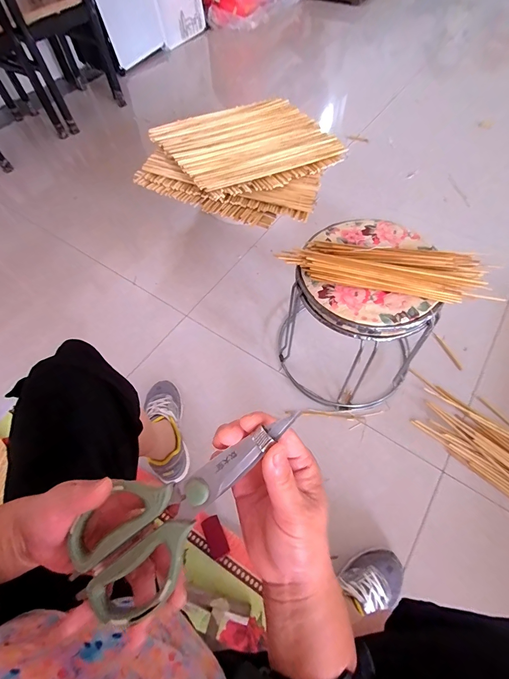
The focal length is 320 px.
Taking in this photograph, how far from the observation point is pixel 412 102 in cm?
144.9

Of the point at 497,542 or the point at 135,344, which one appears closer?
the point at 497,542

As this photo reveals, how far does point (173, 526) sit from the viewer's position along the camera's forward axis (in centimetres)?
22.7

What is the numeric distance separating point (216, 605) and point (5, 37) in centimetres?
210.5

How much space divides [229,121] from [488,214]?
3.186 ft

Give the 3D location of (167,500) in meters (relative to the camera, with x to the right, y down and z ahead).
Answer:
(-0.063, 0.117, 0.233)

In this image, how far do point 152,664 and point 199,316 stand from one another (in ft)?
2.644

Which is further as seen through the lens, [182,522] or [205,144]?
[205,144]

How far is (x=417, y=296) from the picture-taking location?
579 millimetres

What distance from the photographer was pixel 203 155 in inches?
40.32

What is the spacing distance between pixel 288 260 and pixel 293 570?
50.8 centimetres

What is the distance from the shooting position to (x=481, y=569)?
63.8cm

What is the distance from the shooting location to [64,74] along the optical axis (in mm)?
1924

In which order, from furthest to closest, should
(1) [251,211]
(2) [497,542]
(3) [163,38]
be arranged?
(3) [163,38], (1) [251,211], (2) [497,542]

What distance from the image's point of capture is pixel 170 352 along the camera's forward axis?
0.942 meters

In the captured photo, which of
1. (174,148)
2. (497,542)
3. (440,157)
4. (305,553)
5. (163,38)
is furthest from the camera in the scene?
(163,38)

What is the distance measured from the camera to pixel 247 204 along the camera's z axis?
0.947 metres

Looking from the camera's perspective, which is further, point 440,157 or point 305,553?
point 440,157

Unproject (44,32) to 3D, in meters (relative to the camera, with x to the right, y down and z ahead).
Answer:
(-0.894, -1.302, 1.359)

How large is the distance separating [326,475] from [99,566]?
602mm

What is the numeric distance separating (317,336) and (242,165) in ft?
1.904

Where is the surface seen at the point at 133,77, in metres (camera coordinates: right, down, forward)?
(-0.769, -1.667, 2.035)

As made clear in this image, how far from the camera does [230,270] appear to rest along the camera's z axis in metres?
1.083
